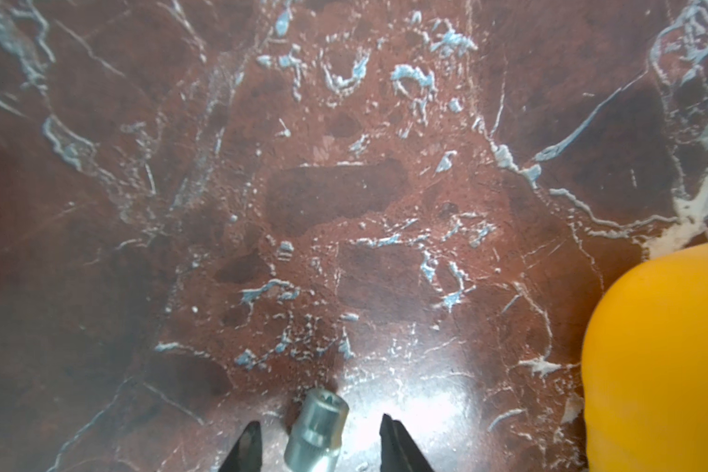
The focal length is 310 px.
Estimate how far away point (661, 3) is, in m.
0.127
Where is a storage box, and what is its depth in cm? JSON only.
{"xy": [676, 366], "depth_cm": 9.2}
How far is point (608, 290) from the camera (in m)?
0.129
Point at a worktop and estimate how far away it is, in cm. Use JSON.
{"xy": [312, 196], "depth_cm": 11.3}
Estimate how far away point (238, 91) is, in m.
0.106
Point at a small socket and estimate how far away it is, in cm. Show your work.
Position in the image: (317, 436)
Endpoints: (292, 427), (341, 443)
Size in the image = sqrt((341 - 292)**2 + (443 - 427)**2) = 52 px
Real size ~ 1.7 cm
Depth = focal length * real size / size in the image = 310 * 1.7 / 52 = 10.1 cm
